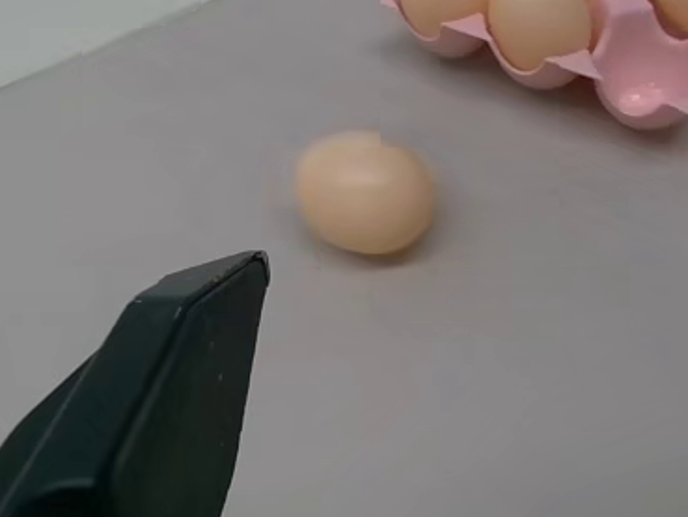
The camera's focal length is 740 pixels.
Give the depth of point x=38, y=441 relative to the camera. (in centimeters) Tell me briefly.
Depth: 6.5 centimetres.
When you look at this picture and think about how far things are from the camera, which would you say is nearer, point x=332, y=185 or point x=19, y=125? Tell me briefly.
Should be point x=332, y=185.
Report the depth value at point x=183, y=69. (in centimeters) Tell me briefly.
Somewhere near 32.2 centimetres.
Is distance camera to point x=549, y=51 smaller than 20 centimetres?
nope
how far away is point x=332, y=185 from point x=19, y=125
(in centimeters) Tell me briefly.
About 15.5 centimetres apart.
